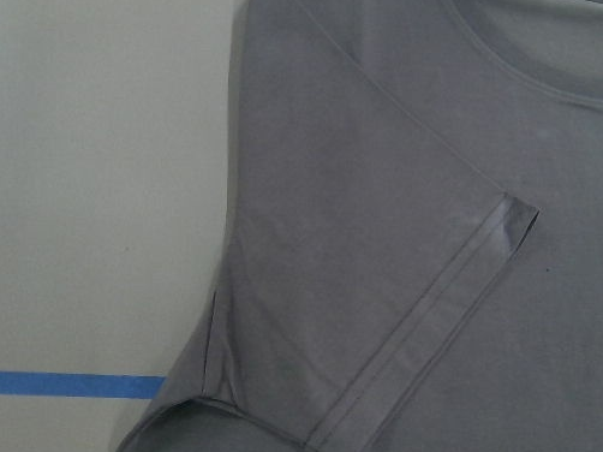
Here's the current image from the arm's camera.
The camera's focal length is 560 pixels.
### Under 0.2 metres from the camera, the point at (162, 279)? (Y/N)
N.

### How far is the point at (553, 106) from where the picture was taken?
Approx. 0.332 metres.

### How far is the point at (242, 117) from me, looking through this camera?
Approx. 0.312 metres.

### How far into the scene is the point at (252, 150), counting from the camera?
Approx. 0.305 metres.

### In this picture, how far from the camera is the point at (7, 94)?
Approx. 0.305 metres.

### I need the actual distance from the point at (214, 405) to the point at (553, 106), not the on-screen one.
Approx. 0.257 metres.

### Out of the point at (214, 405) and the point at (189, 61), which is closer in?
The point at (214, 405).

